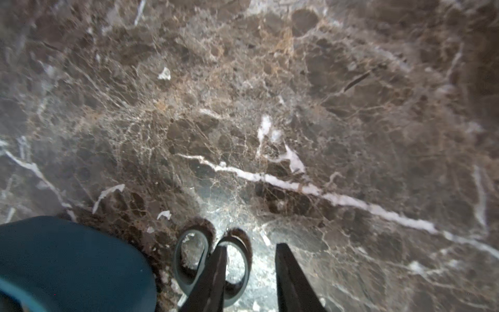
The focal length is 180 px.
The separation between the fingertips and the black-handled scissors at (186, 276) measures 7.4 cm.
